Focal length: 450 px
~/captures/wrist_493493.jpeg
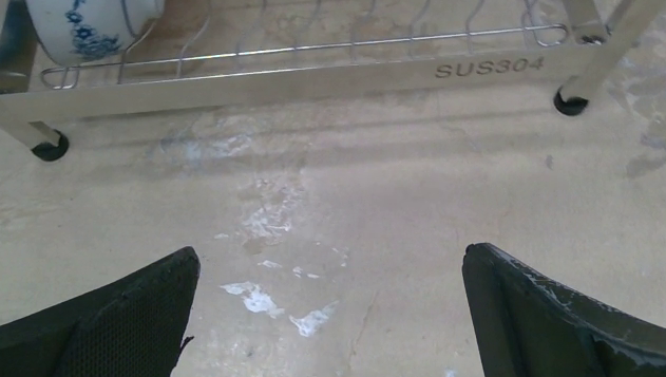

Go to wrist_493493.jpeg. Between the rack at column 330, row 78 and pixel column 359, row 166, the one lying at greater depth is pixel column 359, row 166.
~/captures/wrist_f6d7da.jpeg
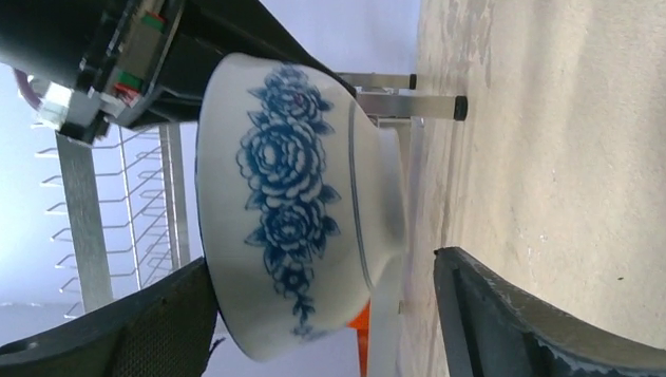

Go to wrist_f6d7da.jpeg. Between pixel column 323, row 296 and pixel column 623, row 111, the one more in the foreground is pixel column 323, row 296.
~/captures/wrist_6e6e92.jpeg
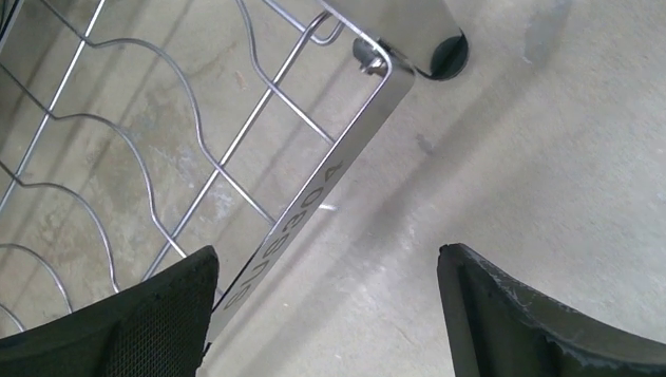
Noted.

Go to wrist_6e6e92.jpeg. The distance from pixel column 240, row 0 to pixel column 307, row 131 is 66 millimetres.
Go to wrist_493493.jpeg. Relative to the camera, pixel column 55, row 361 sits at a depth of 78 millimetres.
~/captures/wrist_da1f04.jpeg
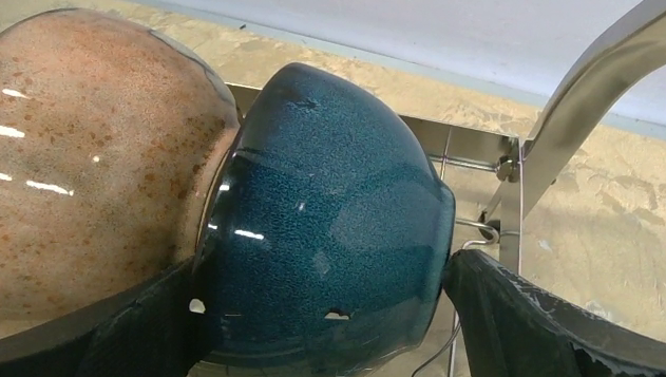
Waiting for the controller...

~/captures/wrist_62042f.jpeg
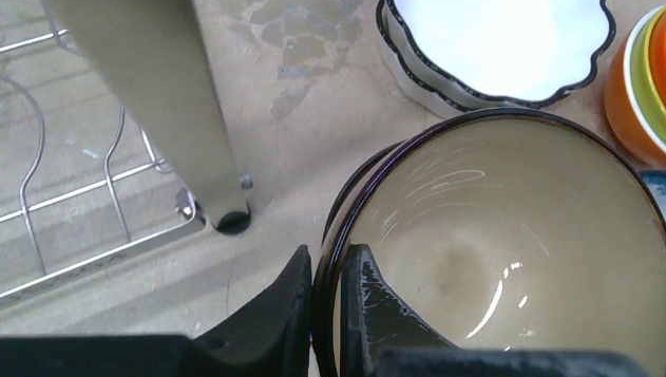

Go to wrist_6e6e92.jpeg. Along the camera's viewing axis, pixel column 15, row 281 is 288 millimetres out.
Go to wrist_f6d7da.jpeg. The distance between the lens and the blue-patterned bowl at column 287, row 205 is 131 millimetres.
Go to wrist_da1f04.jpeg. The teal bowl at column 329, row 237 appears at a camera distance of 109 millimetres.
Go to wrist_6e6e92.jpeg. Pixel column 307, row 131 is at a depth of 203 millimetres.
